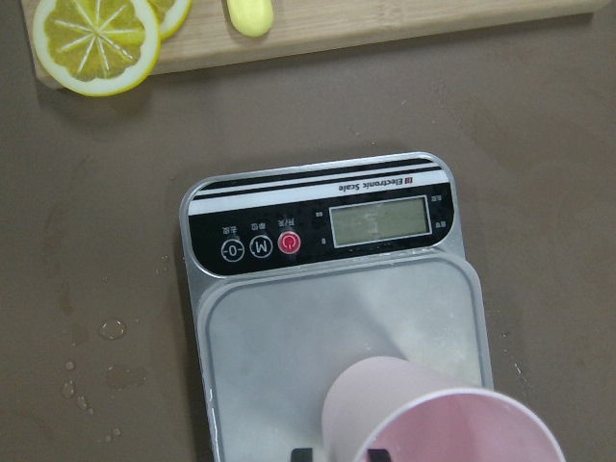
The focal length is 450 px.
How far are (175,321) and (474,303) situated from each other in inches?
6.22

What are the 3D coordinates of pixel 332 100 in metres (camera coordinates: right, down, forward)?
(0.014, -0.076, 0.257)

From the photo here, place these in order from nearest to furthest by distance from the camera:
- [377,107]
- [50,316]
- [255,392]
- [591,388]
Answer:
[255,392] → [50,316] → [377,107] → [591,388]

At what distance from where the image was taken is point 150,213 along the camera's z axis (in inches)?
9.51

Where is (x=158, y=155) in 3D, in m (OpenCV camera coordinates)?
(-0.081, -0.042, 0.242)

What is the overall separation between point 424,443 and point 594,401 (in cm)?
14.0

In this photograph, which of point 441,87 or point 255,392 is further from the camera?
point 441,87

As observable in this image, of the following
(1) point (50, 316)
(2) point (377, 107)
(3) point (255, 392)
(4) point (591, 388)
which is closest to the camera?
(3) point (255, 392)

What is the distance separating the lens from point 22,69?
0.762 ft

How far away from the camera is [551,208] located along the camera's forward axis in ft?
0.910

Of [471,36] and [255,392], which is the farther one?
[471,36]

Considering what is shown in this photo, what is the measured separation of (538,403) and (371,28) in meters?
0.244

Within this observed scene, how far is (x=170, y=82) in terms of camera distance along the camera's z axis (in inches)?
9.58

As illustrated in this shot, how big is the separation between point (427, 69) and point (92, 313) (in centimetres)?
23.3

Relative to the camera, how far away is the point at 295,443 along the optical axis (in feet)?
0.703

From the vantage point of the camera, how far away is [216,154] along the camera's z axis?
0.247 meters

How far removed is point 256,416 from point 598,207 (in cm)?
24.2

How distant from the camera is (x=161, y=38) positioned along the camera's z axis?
222 millimetres

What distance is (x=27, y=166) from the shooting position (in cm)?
23.2

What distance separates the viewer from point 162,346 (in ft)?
0.794

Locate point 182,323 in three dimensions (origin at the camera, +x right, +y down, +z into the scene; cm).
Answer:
(-6.9, 4.9, 24.4)

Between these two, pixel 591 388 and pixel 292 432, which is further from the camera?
pixel 591 388

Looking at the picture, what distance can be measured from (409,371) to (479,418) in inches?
1.63
